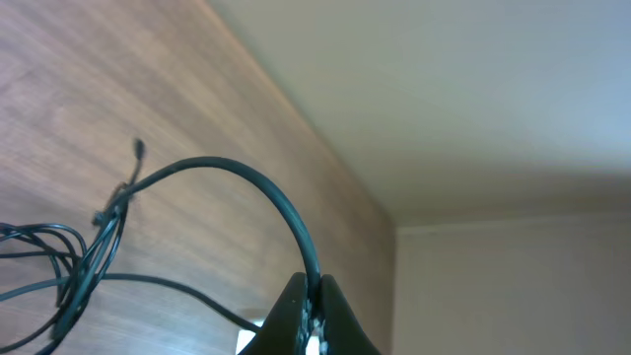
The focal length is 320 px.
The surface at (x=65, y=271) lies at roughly 30.3 cm from the camera.
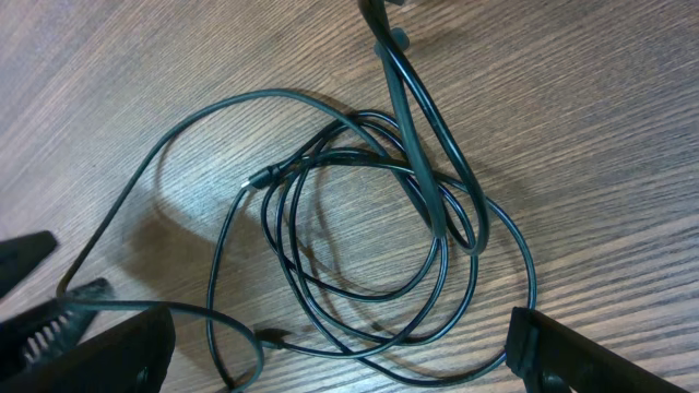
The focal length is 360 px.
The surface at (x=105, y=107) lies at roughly 27.3 cm from the camera.
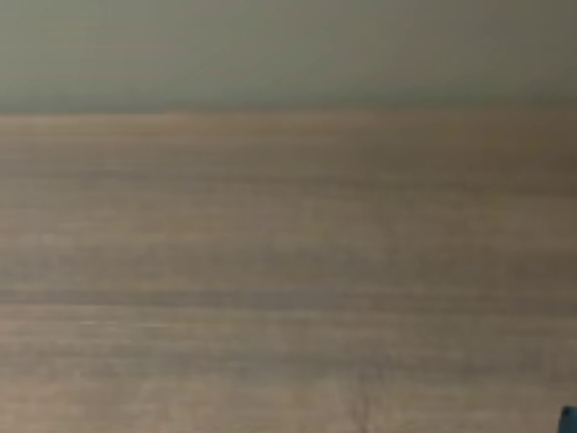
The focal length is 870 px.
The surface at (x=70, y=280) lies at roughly 44.0 cm from the camera.
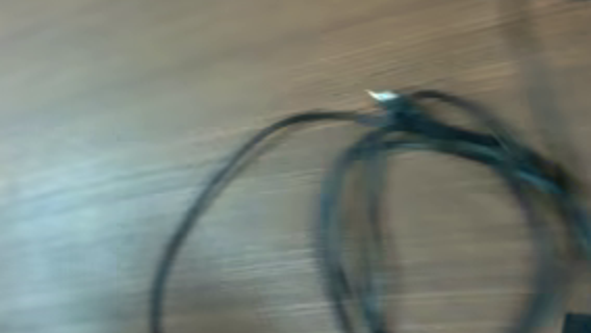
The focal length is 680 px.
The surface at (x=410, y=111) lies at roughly 32.6 cm from the camera.
